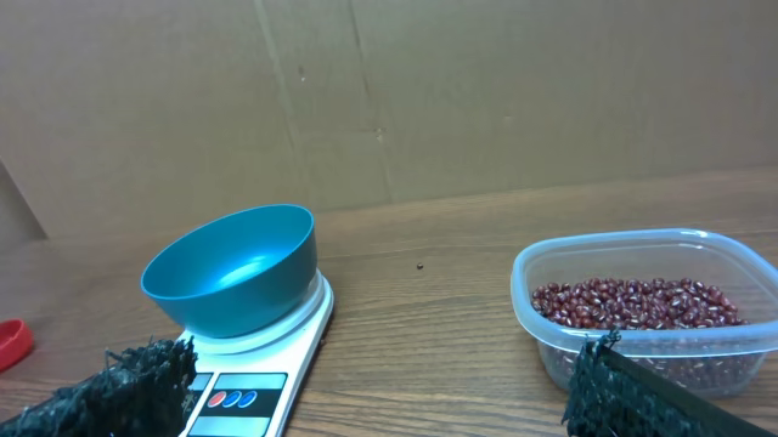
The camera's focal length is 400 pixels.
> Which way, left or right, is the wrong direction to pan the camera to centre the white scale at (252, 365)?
right
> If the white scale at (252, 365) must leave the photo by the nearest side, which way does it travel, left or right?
left
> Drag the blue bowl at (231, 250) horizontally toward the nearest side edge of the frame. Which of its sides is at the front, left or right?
left
